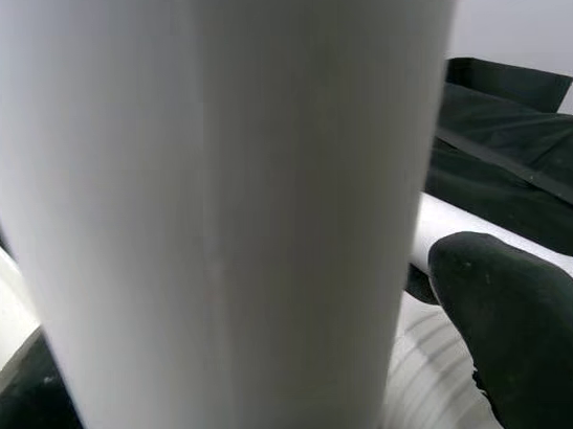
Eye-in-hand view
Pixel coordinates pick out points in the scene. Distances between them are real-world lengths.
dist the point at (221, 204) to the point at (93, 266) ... 0.02 metres
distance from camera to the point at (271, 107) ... 0.04 metres
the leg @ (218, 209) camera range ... 0.05 metres
